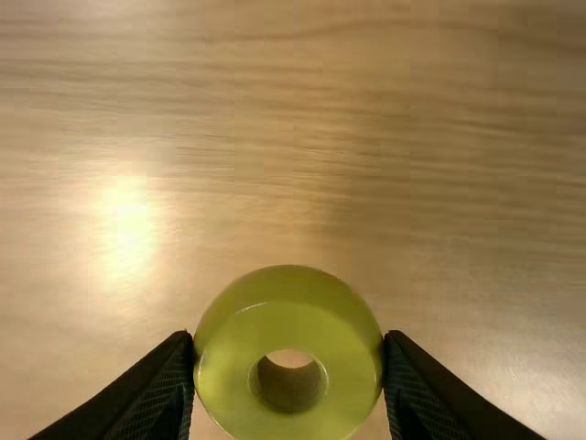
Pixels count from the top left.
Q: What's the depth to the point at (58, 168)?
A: 14.9 cm
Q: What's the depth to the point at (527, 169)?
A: 14.2 cm
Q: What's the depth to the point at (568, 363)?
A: 16.5 cm
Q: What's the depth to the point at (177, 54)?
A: 13.5 cm
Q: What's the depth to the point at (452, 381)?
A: 6.4 cm
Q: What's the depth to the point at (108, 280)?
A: 16.2 cm
